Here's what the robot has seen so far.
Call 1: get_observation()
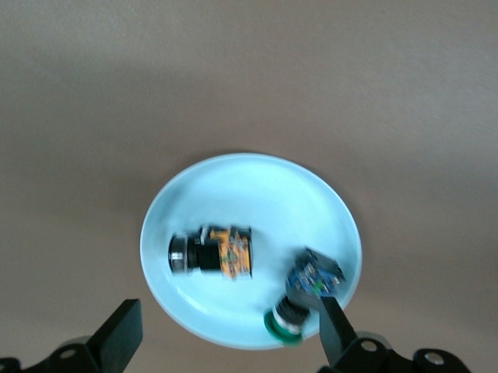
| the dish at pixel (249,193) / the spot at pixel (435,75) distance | 161 millimetres |
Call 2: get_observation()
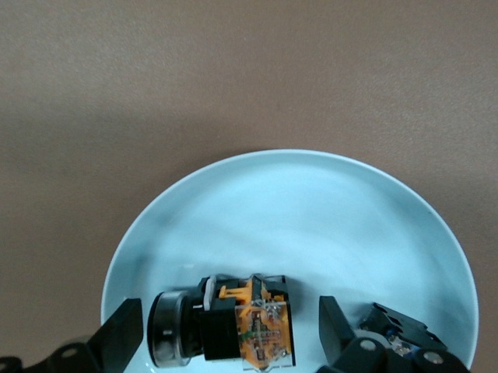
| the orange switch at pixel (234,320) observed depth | 134 millimetres |
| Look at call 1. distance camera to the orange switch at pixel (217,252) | 237 millimetres |
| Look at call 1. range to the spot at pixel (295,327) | 258 millimetres |
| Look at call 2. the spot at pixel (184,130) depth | 148 millimetres |
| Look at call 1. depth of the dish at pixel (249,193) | 248 millimetres |
